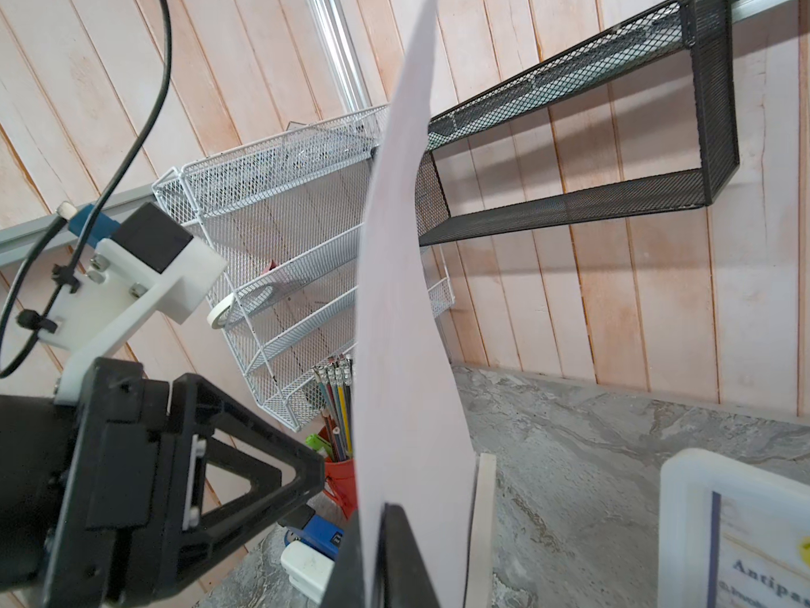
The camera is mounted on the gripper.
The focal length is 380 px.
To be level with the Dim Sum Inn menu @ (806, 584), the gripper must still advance 22mm.
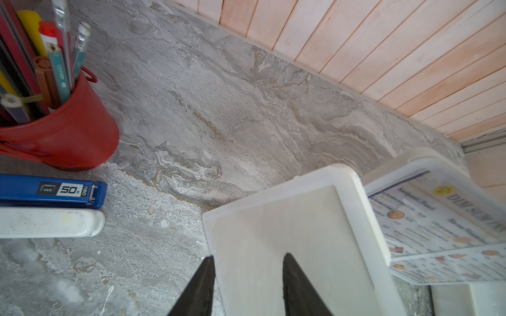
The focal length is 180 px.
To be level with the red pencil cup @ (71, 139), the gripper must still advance 102mm.
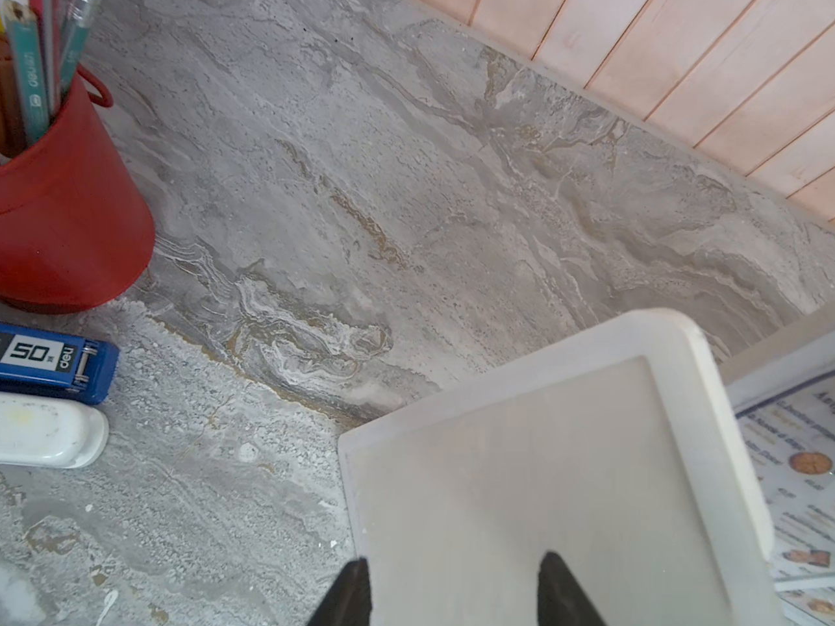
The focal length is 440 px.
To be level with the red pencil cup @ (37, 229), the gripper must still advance 117mm.
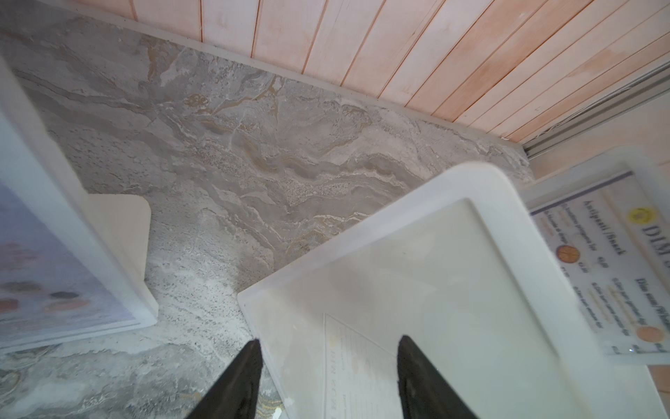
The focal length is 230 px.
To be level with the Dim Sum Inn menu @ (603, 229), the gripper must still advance 96mm.
